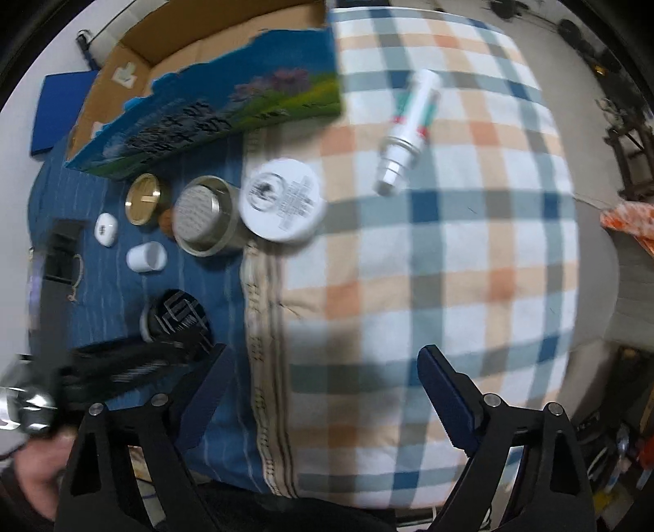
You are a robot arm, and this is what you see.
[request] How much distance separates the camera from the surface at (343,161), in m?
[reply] 0.167 m
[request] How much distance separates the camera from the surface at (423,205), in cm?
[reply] 15.8 cm
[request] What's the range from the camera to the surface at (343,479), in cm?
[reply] 17.4 cm
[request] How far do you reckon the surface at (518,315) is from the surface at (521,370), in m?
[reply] 0.046 m
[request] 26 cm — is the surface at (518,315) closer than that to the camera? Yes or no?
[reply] yes
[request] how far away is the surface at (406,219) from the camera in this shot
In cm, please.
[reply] 16.1 cm
